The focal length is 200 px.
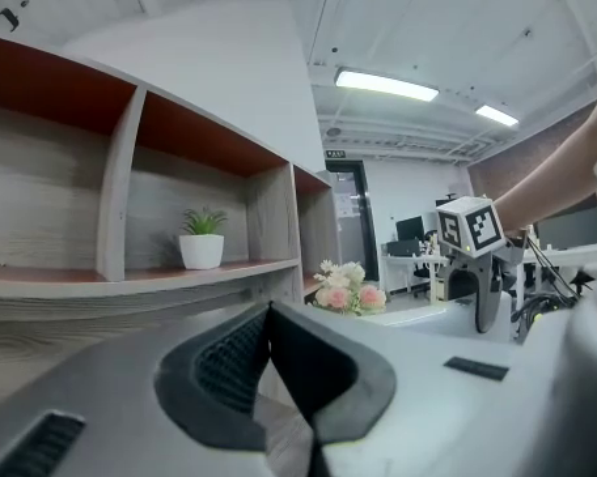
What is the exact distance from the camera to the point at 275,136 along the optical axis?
540 mm

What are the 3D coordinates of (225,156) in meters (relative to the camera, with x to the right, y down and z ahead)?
(-0.135, -0.155, 0.332)

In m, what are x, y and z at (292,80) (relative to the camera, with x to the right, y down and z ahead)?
(-0.003, -0.662, 0.672)

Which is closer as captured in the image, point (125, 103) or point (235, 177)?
point (125, 103)

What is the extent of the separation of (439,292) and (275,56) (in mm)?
3071

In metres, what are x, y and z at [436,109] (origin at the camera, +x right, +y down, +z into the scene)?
(2.175, -1.833, 2.343)

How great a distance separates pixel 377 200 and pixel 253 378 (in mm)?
3961

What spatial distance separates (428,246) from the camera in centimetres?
271.9

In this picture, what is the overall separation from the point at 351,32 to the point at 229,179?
2.01 m

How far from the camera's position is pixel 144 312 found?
0.795 ft

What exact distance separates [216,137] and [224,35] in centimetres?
49.8

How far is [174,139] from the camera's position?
24.4 centimetres

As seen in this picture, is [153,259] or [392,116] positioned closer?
[153,259]

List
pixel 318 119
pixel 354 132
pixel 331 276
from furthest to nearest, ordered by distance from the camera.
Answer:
pixel 354 132 → pixel 318 119 → pixel 331 276

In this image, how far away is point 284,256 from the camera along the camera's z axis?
15.91 inches

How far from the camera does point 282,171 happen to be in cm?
40.5

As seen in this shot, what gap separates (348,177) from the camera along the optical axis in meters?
3.69

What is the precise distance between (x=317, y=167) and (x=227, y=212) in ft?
1.46

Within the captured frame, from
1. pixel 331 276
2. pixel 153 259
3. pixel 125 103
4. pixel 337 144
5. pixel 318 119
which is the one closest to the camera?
pixel 125 103

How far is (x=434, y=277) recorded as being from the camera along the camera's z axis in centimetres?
249.5

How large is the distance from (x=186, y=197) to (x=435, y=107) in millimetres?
3537

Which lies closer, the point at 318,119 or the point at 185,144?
the point at 185,144

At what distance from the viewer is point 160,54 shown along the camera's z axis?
244mm
